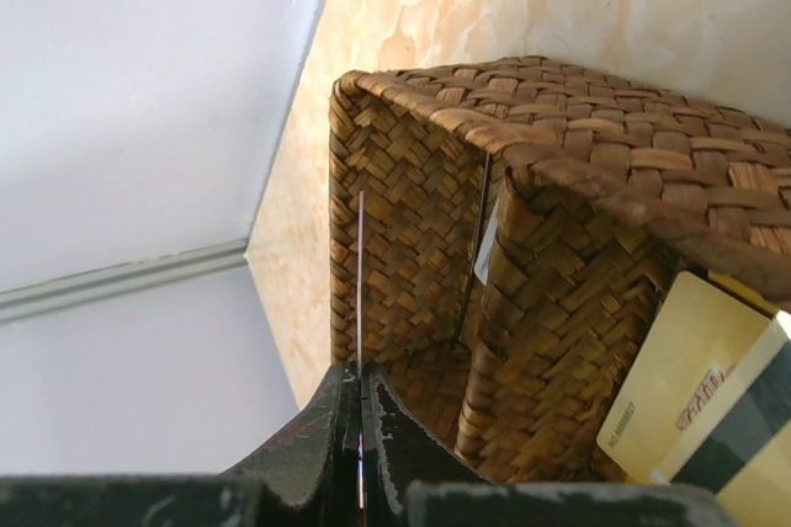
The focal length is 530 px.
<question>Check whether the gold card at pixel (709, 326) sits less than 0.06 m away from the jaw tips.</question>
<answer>No.</answer>
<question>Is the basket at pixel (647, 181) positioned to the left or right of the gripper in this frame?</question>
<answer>Right.</answer>
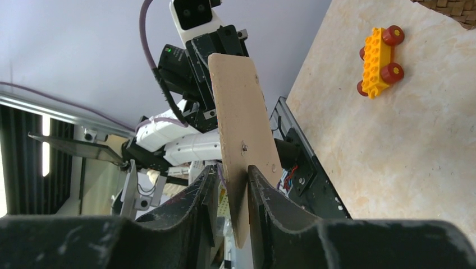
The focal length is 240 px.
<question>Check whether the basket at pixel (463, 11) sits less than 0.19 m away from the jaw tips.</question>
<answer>No.</answer>
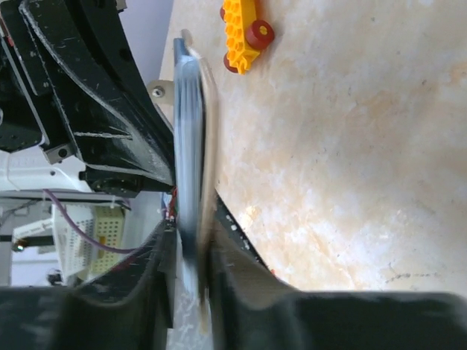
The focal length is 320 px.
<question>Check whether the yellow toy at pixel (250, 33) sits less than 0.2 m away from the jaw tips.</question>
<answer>No.</answer>
